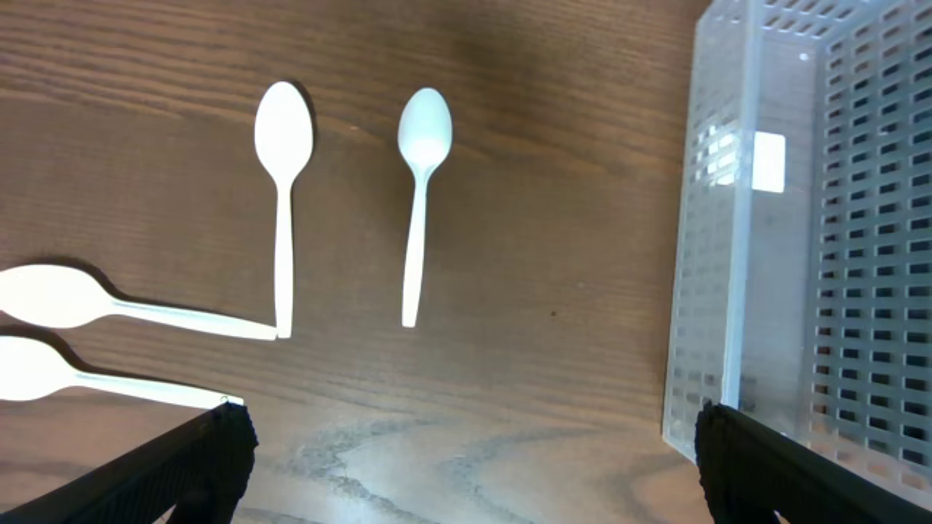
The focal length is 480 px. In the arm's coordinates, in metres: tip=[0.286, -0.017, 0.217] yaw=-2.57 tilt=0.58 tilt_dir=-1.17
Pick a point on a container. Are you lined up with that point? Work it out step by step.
Container: at (801, 325)
Where the gripper would land: (431, 352)
Gap right in the image ≈ 0.272 m
Gap up in the image ≈ 0.019 m
Image right, in the arm's axes = (cos(yaw), sin(yaw)) = (cos(-2.57), sin(-2.57)) = (-0.841, -0.541)
Image up, in the arm's axes = (-sin(yaw), cos(yaw)) = (0.541, -0.841)
Move = gap right × image right + gap up × image up = 0.272 × (-0.841, -0.541) + 0.019 × (0.541, -0.841) = (-0.218, -0.163) m
Target = tip + move = (0.286, -0.017) + (-0.218, -0.163) = (0.068, -0.180) m
Distance to move = √((-0.218)² + (-0.163)²) = 0.272 m
Lined up (within 0.02 m)? 0.272 ≥ 0.02, so no
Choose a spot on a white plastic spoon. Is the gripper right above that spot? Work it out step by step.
White plastic spoon: at (37, 373)
Where the gripper would land: (431, 352)
Gap right in the image ≈ -0.244 m
Gap up in the image ≈ -0.013 m
Image right, in the arm's axes = (cos(yaw), sin(yaw)) = (cos(-2.57), sin(-2.57)) = (-0.841, -0.541)
Image up, in the arm's axes = (-sin(yaw), cos(yaw)) = (0.541, -0.841)
Move = gap right × image right + gap up × image up = -0.244 × (-0.841, -0.541) + (-0.013) × (0.541, -0.841) = (0.198, 0.143) m
Target = tip + move = (0.286, -0.017) + (0.198, 0.143) = (0.484, 0.126) m
Distance to move = √(0.198² + 0.143²) = 0.244 m
Lined up (within 0.02 m)? 0.244 ≥ 0.02, so no
